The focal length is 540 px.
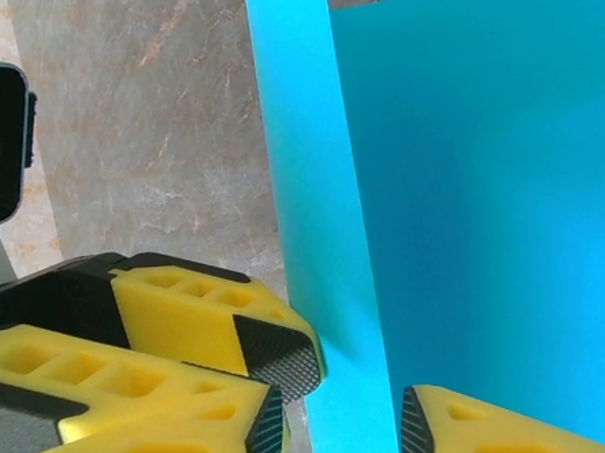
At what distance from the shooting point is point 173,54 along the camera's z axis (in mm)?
281

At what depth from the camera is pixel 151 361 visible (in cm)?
11.4

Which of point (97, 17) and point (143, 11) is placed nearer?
point (143, 11)

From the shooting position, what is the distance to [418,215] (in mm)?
152

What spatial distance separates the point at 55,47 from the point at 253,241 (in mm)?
331

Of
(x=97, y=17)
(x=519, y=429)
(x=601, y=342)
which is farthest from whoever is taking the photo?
(x=97, y=17)

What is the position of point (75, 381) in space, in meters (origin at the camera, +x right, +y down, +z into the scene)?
(-0.046, 0.031, 0.112)

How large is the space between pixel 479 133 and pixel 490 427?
0.271 feet

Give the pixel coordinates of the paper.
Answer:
[308, 156]

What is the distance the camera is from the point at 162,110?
0.31 m

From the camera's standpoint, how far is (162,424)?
0.08 metres

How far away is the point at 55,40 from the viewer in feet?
1.53

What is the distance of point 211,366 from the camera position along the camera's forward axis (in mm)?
147

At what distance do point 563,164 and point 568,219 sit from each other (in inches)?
0.51

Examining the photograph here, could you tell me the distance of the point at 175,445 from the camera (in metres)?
0.07

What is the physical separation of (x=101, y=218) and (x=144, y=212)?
11.1cm

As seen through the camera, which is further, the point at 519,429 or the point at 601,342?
the point at 601,342

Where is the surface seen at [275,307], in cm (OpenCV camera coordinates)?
(-0.7, 2.2, 14.7)
